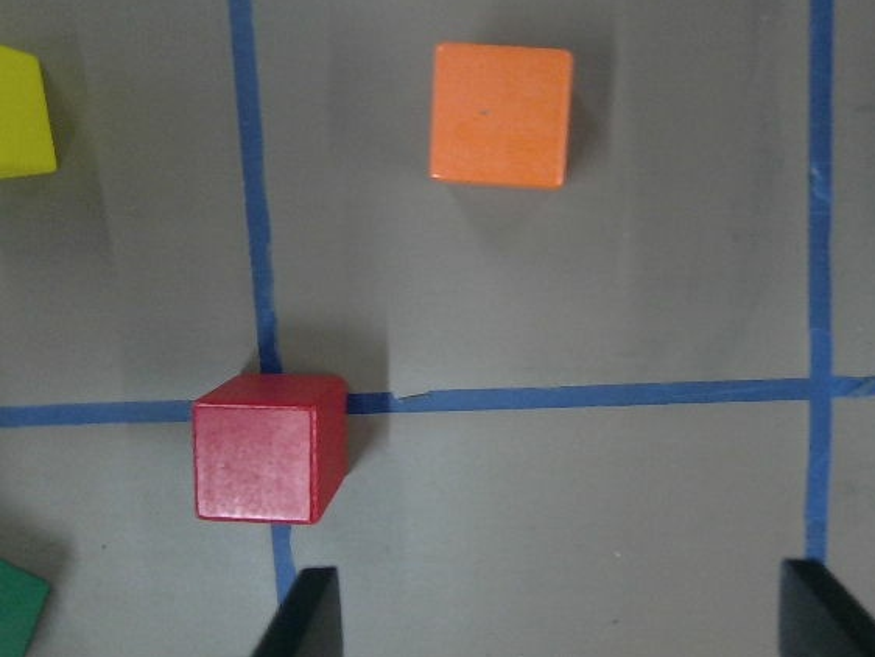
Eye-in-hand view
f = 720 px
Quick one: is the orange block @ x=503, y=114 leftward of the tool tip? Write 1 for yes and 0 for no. 1
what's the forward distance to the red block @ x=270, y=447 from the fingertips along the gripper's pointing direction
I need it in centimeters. The red block @ x=270, y=447 lies ahead of the gripper tips, along the gripper axis, by 12.1 centimeters.
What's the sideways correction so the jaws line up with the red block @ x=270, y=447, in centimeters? The side offset from the fingertips to the red block @ x=270, y=447 works out to 10.2 centimeters left.
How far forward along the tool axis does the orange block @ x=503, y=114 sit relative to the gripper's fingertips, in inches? The gripper's remaining advance to be level with the orange block @ x=503, y=114 is 4.5 inches.
